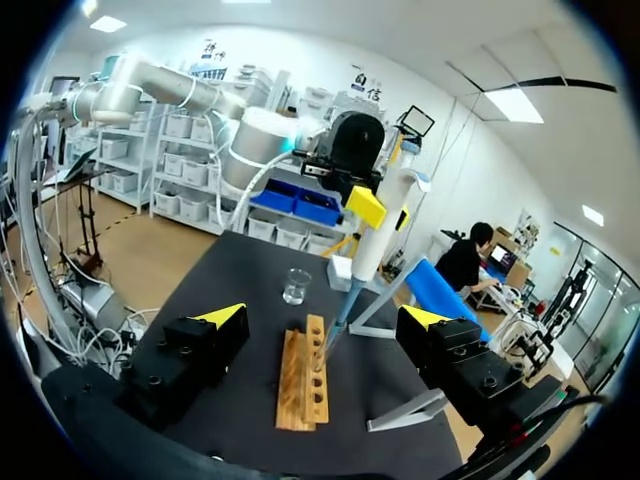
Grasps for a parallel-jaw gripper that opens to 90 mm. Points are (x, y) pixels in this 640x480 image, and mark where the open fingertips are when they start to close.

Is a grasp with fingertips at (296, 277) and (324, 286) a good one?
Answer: No

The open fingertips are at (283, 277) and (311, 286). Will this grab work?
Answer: Yes

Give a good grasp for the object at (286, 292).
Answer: [[282, 279], [311, 289]]

